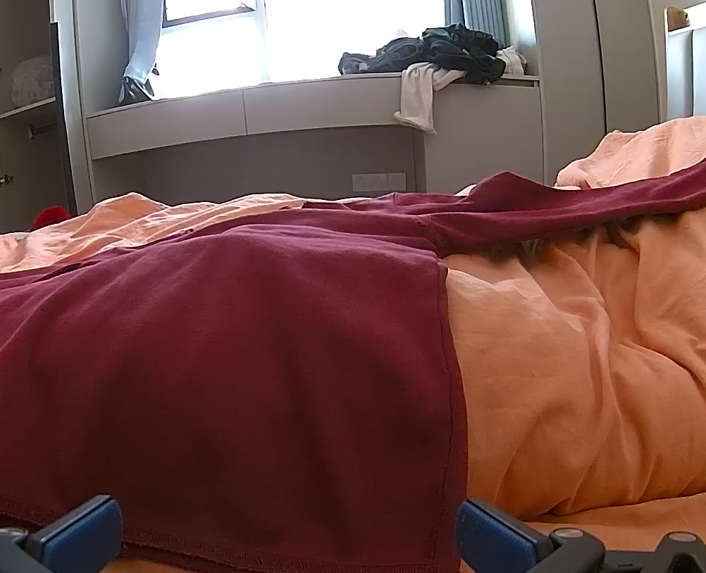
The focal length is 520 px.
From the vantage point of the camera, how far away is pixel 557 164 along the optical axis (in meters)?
1.908

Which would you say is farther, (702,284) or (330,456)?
(702,284)

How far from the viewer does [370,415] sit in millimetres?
271

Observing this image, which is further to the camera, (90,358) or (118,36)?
(118,36)

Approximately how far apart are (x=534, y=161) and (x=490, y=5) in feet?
2.870

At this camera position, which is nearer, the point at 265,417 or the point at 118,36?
the point at 265,417

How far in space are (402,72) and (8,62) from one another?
6.113ft

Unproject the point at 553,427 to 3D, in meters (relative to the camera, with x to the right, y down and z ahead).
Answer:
(0.117, 0.076, 0.277)

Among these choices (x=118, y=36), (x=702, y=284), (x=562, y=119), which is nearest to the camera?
(x=702, y=284)

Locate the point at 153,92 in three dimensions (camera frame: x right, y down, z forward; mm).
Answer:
(-884, -940, 2199)

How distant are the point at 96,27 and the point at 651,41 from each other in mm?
2368

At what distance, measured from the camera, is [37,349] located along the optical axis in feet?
0.881

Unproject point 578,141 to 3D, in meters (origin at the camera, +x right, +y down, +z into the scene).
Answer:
(0.888, -0.598, 1.877)

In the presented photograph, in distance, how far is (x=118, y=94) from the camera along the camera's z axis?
217.8 centimetres

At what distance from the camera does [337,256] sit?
1.140 ft

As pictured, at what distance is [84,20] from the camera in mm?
1884

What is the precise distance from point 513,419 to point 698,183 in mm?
405

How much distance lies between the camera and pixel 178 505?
0.244m

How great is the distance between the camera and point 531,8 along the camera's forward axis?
1.765m

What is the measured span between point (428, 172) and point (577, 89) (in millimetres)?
711

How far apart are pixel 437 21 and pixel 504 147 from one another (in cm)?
94.9

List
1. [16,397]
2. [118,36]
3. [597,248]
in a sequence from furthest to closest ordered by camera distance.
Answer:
[118,36] → [597,248] → [16,397]

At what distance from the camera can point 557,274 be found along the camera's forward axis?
42.8cm
